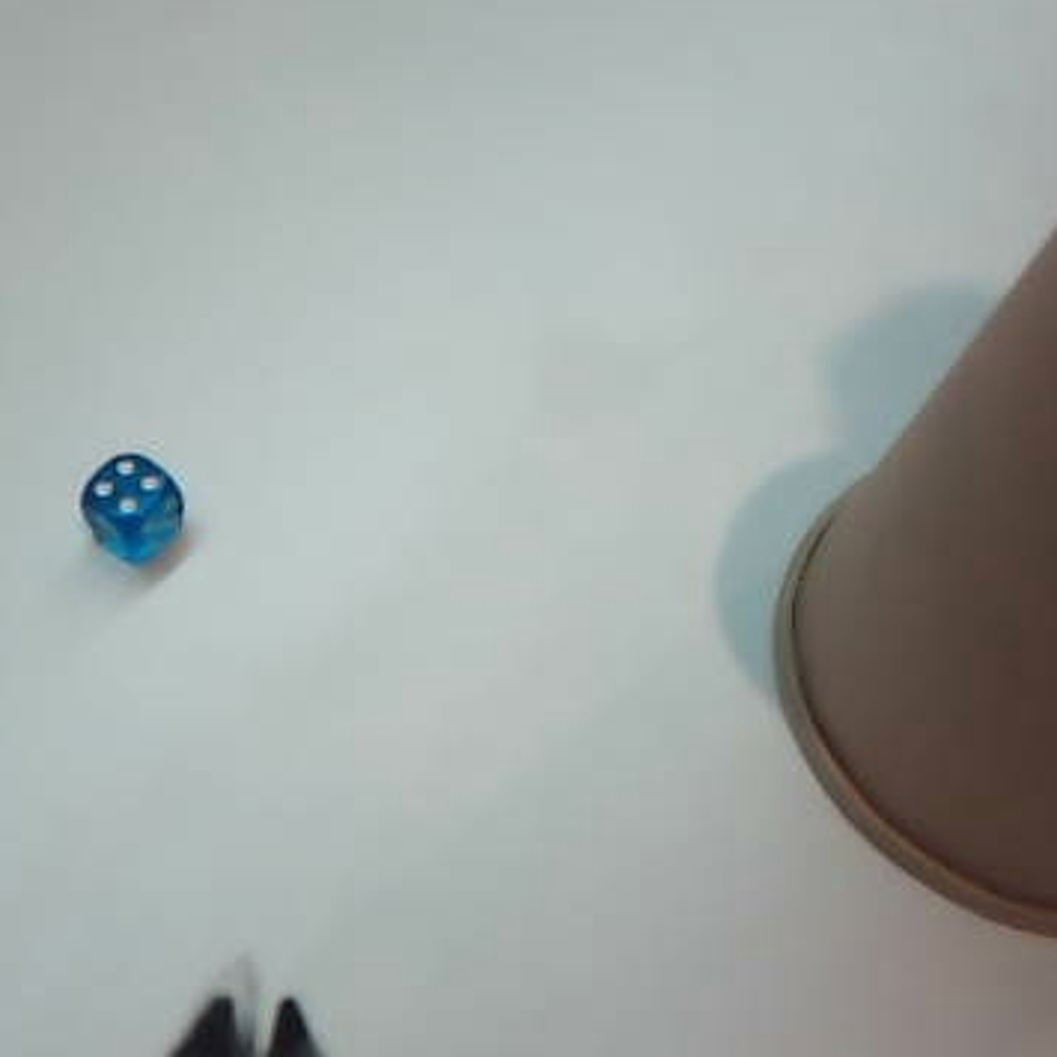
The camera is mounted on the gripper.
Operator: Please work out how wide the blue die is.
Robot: 0.6 inches
